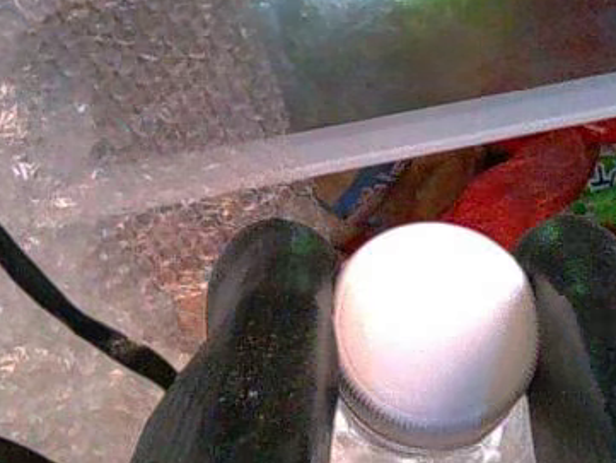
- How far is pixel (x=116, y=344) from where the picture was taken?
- around 11.5 inches
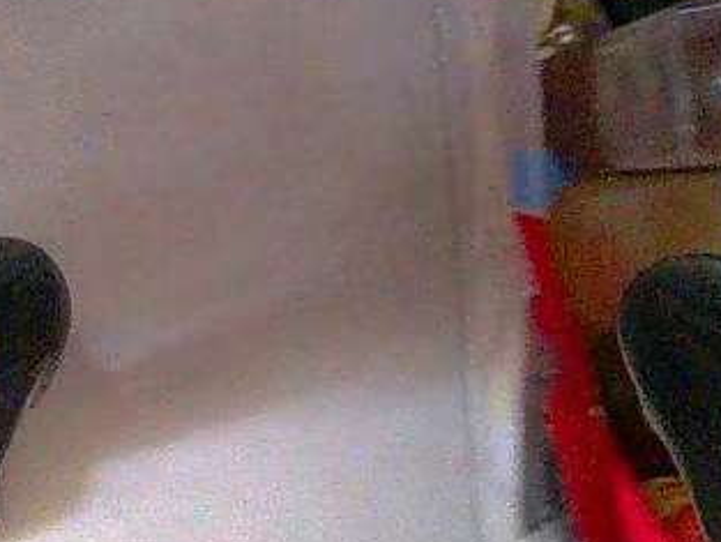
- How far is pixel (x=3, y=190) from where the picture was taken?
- around 23.9 inches
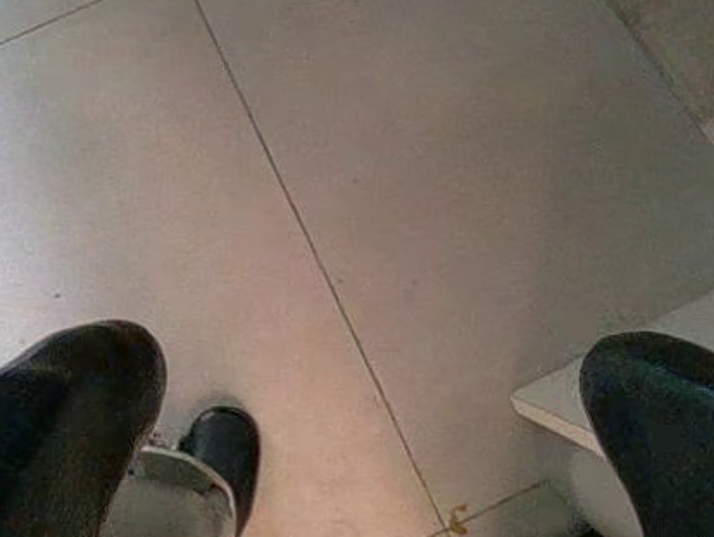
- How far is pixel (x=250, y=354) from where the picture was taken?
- around 23.8 inches
